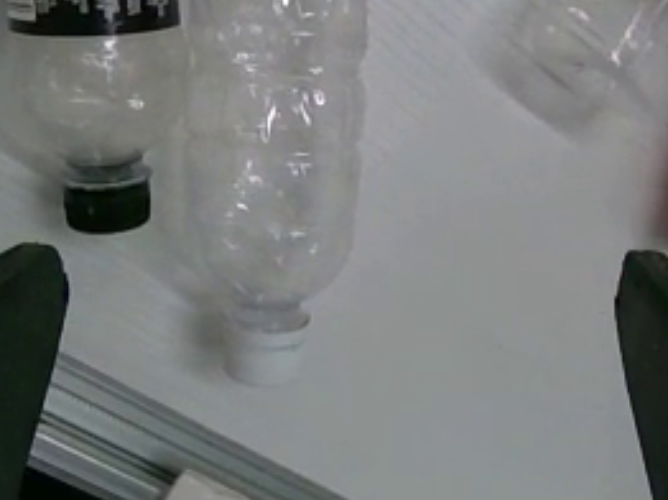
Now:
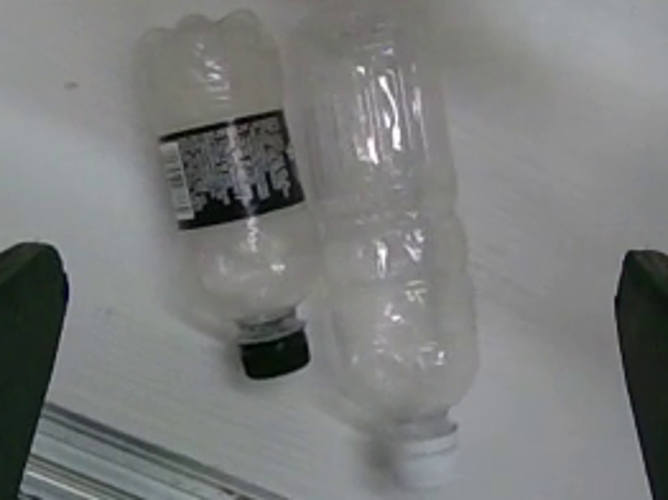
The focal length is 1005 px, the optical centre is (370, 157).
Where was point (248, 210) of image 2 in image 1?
[110, 26]
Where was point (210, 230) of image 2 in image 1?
[53, 41]
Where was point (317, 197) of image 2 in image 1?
[195, 22]
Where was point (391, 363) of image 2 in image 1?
[246, 236]
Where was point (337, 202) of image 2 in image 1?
[221, 35]
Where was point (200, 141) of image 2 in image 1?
out of view
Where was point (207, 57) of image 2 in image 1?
out of view
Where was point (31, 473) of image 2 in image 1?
out of view
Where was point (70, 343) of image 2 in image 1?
out of view
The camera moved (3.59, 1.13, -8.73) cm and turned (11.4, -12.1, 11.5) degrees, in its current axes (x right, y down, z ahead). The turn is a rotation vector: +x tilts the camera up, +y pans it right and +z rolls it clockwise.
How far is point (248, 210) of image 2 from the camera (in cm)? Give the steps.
Match in image 1: (110, 26)
Lens distortion: small
Without the rotation = (110, 26) rotated by (-11.4, 12.1, -11.5) degrees = (327, 259)
Disparity in x = 327 - 248 = 79 px
Pixels from centre = 327 - 370 = -43 px
Depth = (focal length × move right - pixels from centre × move ahead) / disparity = (1005 × 3.59 - (-43) × (-8.73)) / 79 = (3607.95 - 375.39) / 79 = 3232.56 / 79 = 40.9 cm
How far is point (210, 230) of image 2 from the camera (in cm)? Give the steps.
Match in image 1: (53, 41)
Lens distortion: small
Without the rotation = (53, 41) rotated by (-11.4, 12.1, -11.5) degrees = (278, 284)
Disparity in x = 278 - 210 = 68 px
Pixels from centre = 278 - 370 = -92 px
Depth = (focal length × move right - pixels from centre × move ahead) / disparity = (1005 × 3.59 - (-92) × (-8.73)) / 68 = (3607.95 - 803.16) / 68 = 2804.79 / 68 = 41.2 cm
